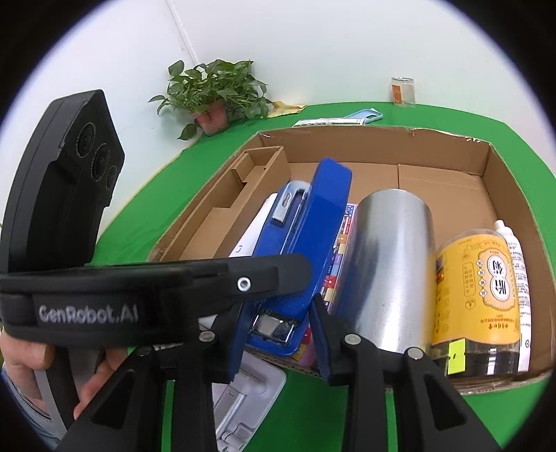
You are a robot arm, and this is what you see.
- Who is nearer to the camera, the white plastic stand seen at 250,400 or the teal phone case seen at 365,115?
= white plastic stand
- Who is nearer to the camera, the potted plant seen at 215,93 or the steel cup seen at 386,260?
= steel cup
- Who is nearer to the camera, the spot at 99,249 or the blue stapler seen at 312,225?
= blue stapler seen at 312,225
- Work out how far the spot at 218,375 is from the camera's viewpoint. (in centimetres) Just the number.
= 6.3
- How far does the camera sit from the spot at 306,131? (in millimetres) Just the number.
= 392
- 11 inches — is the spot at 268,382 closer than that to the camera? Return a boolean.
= True
